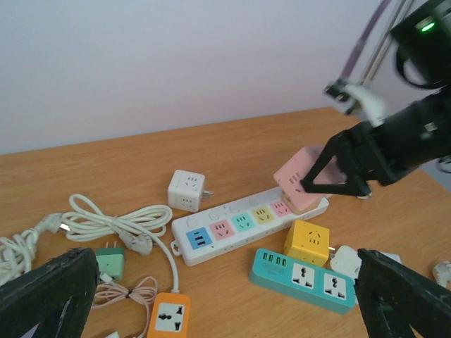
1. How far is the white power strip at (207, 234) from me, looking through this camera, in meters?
0.458 meters
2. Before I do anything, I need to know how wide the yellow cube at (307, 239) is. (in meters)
0.067 meters
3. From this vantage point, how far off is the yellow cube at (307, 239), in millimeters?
439 millimeters
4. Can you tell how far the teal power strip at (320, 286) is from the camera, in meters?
0.414 meters
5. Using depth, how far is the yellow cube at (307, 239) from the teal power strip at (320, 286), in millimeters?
72 millimeters
